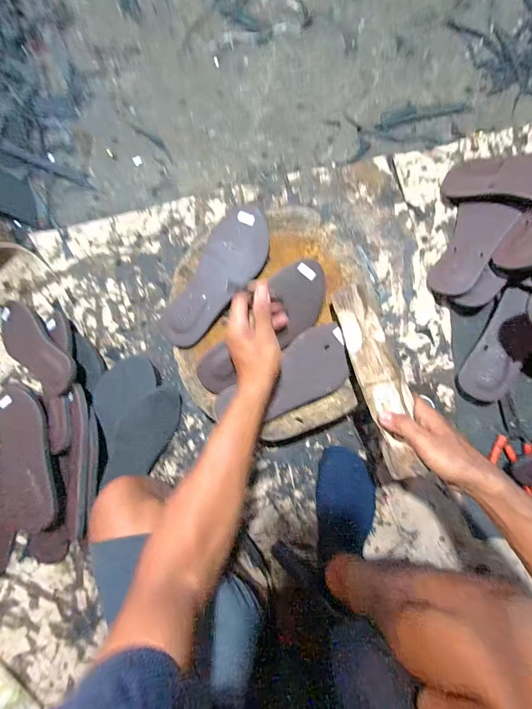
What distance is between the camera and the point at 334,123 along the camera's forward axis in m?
0.593

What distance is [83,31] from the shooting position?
0.644 metres

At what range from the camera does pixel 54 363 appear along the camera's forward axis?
526 mm

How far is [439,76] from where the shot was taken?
572 millimetres

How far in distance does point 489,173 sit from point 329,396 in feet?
1.444

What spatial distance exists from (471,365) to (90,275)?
709 millimetres

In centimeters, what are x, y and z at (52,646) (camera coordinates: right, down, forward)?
(-39.1, 53.4, 56.4)

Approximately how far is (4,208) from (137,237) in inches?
11.15

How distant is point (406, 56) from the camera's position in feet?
1.910

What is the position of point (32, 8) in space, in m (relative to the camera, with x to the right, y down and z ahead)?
(-0.489, -0.726, 0.648)

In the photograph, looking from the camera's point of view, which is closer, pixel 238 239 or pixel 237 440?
pixel 237 440

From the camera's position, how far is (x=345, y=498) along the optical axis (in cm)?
53.2

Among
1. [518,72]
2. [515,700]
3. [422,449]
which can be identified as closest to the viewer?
[515,700]

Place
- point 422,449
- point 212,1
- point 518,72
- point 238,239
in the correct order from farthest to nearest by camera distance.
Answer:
1. point 212,1
2. point 518,72
3. point 238,239
4. point 422,449

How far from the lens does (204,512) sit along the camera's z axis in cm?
33.1

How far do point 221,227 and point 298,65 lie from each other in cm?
40.9

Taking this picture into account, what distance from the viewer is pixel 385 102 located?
22.92 inches

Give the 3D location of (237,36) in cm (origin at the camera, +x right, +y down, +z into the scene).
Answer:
(-5.6, -63.4, 61.5)

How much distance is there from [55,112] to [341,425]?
2.797ft

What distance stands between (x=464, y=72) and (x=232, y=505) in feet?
2.722

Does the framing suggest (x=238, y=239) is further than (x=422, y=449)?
Yes

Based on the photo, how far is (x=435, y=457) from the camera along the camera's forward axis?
0.352 m

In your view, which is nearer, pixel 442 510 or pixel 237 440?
pixel 237 440
